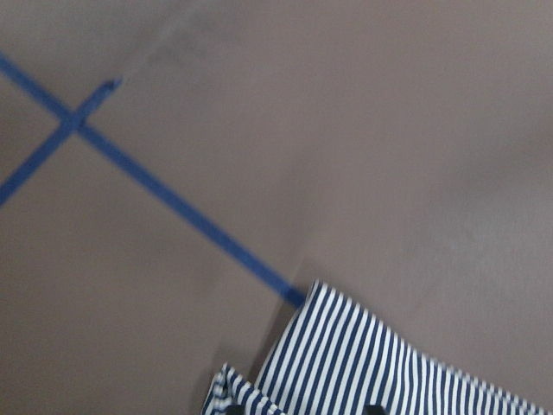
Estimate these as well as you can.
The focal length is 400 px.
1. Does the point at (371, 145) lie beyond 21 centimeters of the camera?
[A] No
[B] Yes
B
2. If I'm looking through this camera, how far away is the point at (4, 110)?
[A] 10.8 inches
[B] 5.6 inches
A
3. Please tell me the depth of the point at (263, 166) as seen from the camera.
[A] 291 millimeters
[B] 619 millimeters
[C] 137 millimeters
A
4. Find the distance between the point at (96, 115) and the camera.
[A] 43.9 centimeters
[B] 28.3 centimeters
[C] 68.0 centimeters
B
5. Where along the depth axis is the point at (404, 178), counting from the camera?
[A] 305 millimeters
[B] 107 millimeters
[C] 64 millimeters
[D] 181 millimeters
A
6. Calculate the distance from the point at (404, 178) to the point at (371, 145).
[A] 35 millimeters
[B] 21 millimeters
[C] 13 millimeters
A
